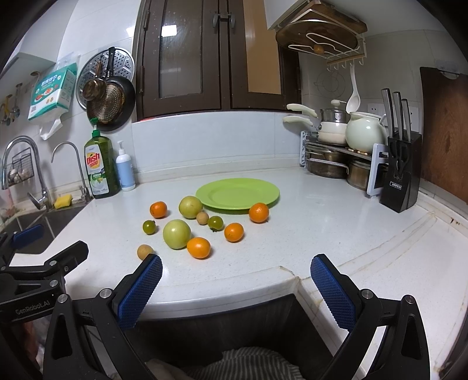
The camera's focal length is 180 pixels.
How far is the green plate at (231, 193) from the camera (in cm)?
47.1
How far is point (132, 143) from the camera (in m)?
0.599
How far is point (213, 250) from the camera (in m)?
0.286
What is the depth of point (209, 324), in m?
0.225
